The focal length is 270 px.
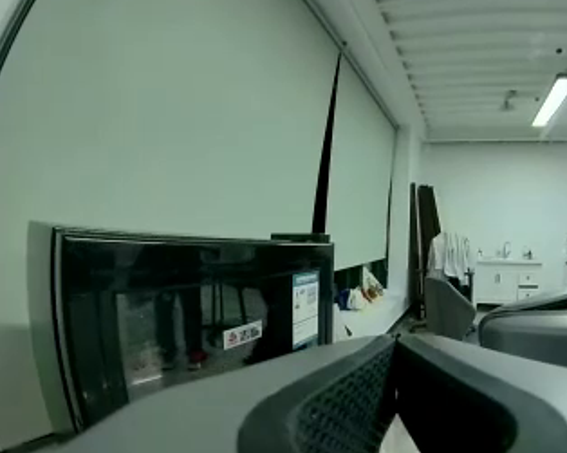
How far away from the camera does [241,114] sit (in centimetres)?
137.8

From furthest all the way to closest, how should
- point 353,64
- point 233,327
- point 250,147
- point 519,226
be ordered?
point 519,226 → point 353,64 → point 250,147 → point 233,327

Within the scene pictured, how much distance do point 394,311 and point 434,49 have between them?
3002mm

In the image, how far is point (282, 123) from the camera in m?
1.64

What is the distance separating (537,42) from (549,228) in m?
2.98

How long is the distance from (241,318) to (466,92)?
12.486 feet

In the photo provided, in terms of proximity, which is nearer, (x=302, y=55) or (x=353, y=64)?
(x=302, y=55)

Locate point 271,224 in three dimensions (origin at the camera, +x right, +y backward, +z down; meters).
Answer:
(-0.069, -1.664, -0.010)

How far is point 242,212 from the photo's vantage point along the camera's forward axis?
147.6 centimetres

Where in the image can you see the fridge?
(179, 309)

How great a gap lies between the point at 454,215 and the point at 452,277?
1.55 metres

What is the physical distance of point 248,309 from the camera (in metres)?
0.36

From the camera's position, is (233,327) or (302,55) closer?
(233,327)

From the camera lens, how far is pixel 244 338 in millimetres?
356

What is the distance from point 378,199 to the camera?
3.09 m

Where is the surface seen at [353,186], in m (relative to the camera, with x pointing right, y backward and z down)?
(0.623, -2.459, -0.367)

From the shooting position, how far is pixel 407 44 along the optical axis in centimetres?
218.0

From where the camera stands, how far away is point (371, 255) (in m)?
2.99
